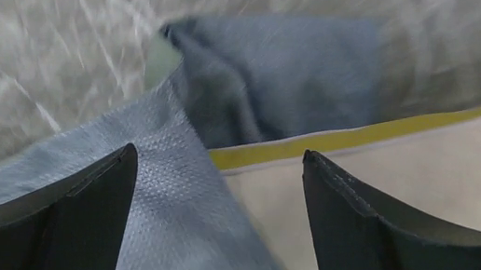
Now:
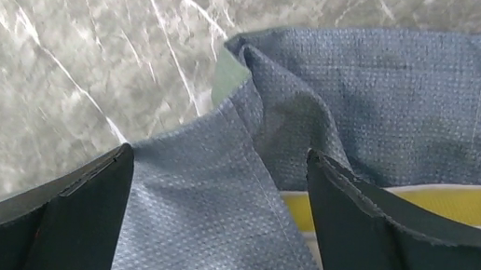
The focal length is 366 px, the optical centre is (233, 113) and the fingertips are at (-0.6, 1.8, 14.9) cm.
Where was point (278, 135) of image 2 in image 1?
[197, 104]
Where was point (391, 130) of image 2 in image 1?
[282, 93]
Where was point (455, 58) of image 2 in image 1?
[325, 36]
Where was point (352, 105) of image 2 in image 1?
[253, 76]
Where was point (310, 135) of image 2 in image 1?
[224, 102]
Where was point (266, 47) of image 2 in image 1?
[186, 31]
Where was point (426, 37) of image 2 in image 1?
[305, 22]
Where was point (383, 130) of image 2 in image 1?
[276, 93]
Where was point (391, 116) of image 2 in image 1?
[282, 82]
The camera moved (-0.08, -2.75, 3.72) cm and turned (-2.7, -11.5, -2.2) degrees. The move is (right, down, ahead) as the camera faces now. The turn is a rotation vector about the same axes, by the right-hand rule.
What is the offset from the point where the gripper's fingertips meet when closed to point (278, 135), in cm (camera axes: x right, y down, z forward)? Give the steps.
Match in image 1: (197, 104)
Lens distortion: small
With the camera's turn undone = (197, 104) rotated by (2.7, 11.5, 2.2) degrees = (271, 87)
Shift in y = 87 - 135 = -48 px
Pixels from centre = 87 - 113 = -26 px
Depth = (focal length × move down - pixels from centre × move ahead) / shift = (366 × (-2.75) - (-26) × 3.72) / (-48) = (-1006.5 - (-96.72)) / (-48) = -909.78 / (-48) = 19.0 cm
Right of the camera = (x - centre x) × depth / focal length = (278 - 233) × 19.0 / 366 = 2.3 cm
Down from the camera = (y - centre y) × depth / focal length = (135 - 113) × 19.0 / 366 = 1.1 cm
Offset = (right, down, depth) - fingertips = (2.3, 1.1, 19.0) - (-0.6, 1.8, 14.9) = (2.9, -0.7, 4.1) cm
Between the fingers? no
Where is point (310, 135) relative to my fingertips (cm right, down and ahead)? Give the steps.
Match in image 1: (224, 102)
Lens distortion: small
With the camera's turn undone = (224, 102) rotated by (2.7, 11.5, 2.2) degrees = (299, 85)
Shift in y = 85 - 135 = -50 px
Pixels from centre = 85 - 113 = -28 px
Depth = (focal length × move down - pixels from centre × move ahead) / shift = (366 × (-2.75) - (-28) × 3.72) / (-50) = (-1006.5 - (-104.16)) / (-50) = -902.34 / (-50) = 18.0 cm
Right of the camera = (x - centre x) × depth / focal length = (310 - 233) × 18.0 / 366 = 3.8 cm
Down from the camera = (y - centre y) × depth / focal length = (135 - 113) × 18.0 / 366 = 1.1 cm
Offset = (right, down, depth) - fingertips = (3.8, 1.1, 18.0) - (-0.6, 1.8, 14.9) = (4.4, -0.7, 3.1) cm
Between the fingers? no
